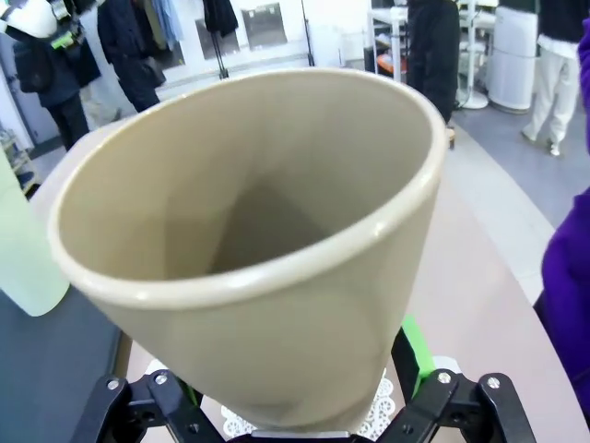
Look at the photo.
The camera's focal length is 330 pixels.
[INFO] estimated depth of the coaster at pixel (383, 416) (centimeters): 16
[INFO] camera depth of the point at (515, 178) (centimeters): 158
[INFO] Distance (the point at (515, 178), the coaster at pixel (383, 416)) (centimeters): 188
